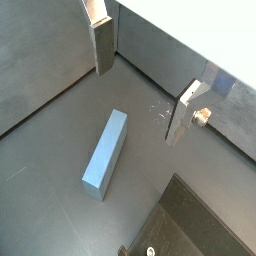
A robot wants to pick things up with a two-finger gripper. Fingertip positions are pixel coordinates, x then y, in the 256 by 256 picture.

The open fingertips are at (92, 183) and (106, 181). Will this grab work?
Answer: No

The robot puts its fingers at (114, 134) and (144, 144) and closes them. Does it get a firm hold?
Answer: No

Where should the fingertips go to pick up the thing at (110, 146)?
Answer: [[89, 151], [130, 158]]

